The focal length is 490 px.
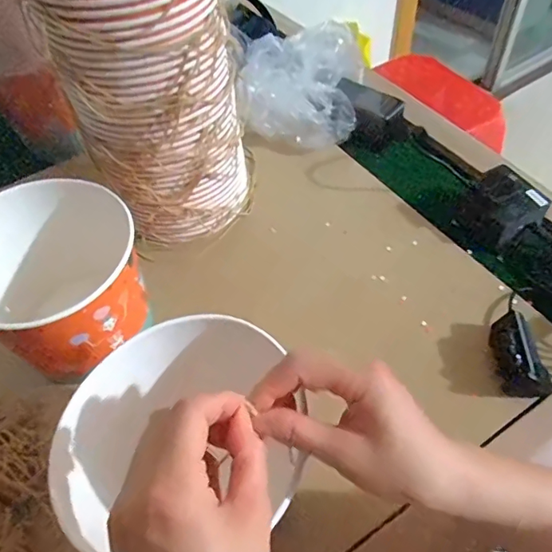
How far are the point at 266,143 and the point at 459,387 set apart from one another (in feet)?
1.299

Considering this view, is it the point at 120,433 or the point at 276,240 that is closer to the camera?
the point at 120,433

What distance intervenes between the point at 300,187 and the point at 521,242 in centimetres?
26.2

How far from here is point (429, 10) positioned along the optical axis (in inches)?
96.39

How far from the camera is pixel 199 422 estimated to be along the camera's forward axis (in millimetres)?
216

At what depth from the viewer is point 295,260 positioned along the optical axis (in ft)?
1.838

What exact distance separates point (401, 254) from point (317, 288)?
10.4 centimetres

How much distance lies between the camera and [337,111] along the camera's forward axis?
633mm

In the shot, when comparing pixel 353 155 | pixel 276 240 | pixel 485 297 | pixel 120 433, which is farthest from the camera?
pixel 353 155

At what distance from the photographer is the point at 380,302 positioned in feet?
1.695

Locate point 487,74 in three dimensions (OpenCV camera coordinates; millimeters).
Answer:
(937, -891, 2175)

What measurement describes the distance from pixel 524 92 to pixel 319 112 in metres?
1.895

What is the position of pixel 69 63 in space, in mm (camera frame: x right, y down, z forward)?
(-174, -179, 415)

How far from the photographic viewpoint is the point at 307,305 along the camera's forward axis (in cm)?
52.1

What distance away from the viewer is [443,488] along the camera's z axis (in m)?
0.256

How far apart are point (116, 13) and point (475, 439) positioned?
1.516 ft

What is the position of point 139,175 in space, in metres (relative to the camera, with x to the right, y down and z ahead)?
(-0.137, -0.102, 0.496)

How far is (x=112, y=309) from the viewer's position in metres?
0.412

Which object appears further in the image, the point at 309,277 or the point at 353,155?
the point at 353,155

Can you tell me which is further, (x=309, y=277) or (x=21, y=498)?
(x=309, y=277)

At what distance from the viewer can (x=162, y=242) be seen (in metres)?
0.563

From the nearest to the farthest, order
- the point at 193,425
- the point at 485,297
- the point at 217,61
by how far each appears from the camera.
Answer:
the point at 193,425
the point at 217,61
the point at 485,297

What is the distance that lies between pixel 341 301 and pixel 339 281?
0.025 metres
